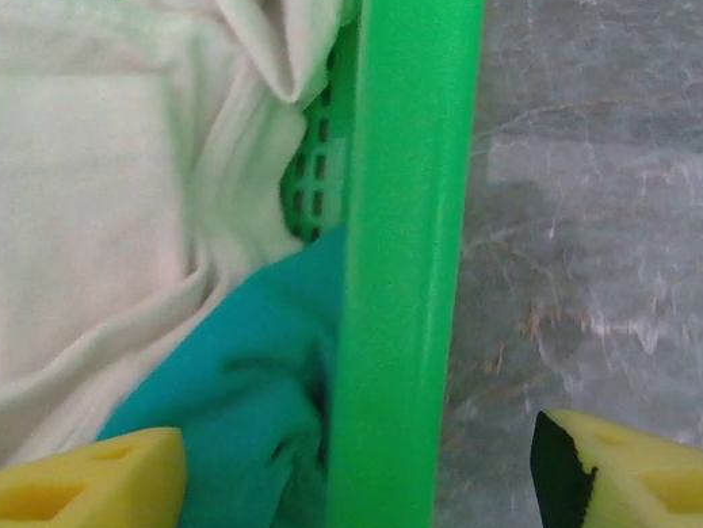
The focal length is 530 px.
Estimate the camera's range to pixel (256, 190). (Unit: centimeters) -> The camera is 15.3 cm from pixel (256, 190).
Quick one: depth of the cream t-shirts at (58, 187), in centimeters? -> Around 11.8 cm.
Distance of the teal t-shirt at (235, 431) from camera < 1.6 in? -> No.
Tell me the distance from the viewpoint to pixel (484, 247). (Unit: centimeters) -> The camera is 16.4 cm from pixel (484, 247).
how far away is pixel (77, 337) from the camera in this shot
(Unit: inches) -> Close to 4.7 in.
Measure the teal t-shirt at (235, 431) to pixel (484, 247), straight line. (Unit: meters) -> 0.096 m
